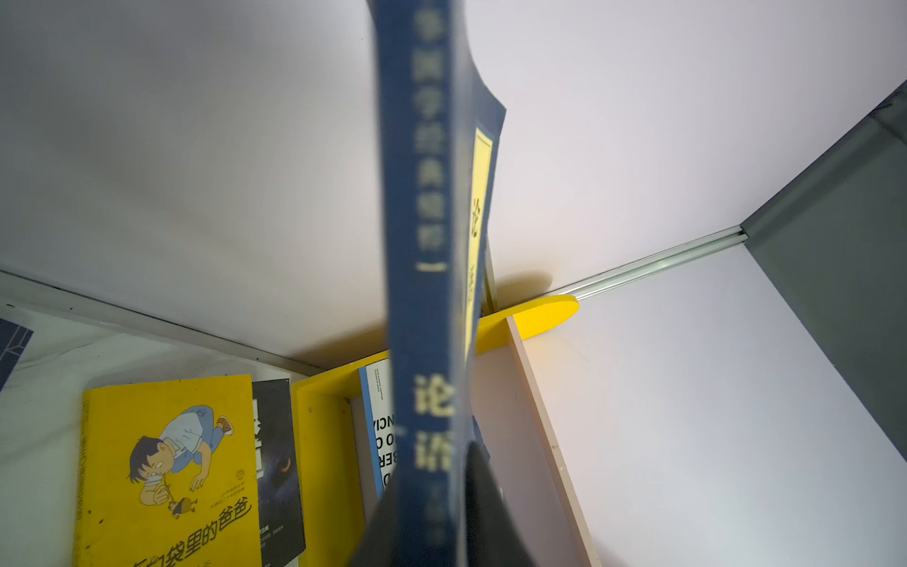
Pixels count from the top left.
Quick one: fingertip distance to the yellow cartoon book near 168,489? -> 14.4 inches
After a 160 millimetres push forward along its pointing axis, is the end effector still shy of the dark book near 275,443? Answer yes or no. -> yes
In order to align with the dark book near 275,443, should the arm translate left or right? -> left
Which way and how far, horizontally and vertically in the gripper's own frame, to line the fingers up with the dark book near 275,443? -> left: 8.7 inches, down: 11.3 inches
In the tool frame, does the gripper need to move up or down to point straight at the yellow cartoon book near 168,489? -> down
